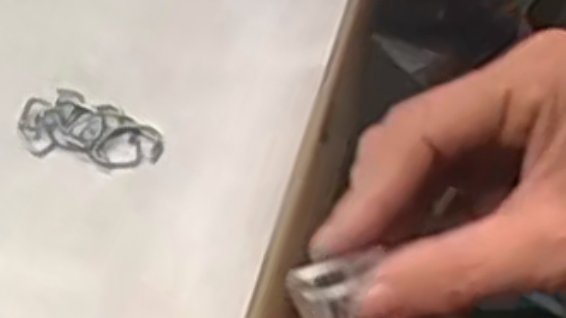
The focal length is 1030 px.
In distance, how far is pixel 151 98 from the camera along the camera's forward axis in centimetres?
48.5

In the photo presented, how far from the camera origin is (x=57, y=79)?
1.594 feet

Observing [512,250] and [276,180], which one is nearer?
[512,250]

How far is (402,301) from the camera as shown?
0.27 metres

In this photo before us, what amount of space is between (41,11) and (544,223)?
0.31m

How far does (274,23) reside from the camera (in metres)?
0.51

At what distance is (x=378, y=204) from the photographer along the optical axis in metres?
0.28

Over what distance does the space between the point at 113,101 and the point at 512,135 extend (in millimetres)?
245

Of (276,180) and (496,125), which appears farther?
(276,180)

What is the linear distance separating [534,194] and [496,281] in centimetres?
2.4

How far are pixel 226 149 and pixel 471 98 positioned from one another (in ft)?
0.73

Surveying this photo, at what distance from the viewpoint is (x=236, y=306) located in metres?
0.45

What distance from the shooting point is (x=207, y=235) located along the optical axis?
463mm

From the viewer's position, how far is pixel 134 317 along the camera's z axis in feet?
1.47

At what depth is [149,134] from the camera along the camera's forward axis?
477mm

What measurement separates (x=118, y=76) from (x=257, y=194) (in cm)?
8.8

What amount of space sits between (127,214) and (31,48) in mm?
99

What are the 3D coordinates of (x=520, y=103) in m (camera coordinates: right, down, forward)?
(0.060, -0.014, 0.275)

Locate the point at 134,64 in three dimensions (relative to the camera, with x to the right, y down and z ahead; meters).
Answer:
(-0.072, -0.046, 0.492)

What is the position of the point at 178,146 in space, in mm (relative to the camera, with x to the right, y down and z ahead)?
(-49, -6, 479)
